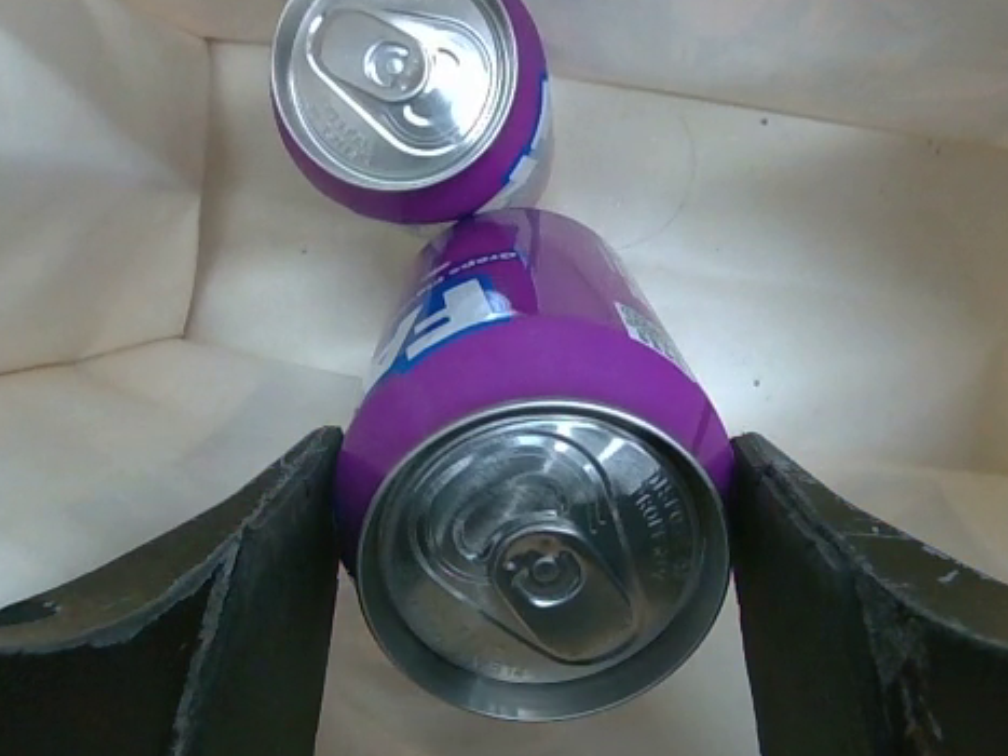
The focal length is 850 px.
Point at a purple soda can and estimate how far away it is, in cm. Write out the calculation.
Pixel: (534, 476)
Edges: (342, 455), (730, 476)
Span in the image = √((730 − 342)² + (476 − 455)²) = 389 px
Physical span ≈ 5.8 cm
Depth = focal length × physical span / span in the image = 850 × 5.8 / 389 = 12.7 cm
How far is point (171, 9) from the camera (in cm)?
26.2
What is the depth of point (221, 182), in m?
0.298
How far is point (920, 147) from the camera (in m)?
0.289
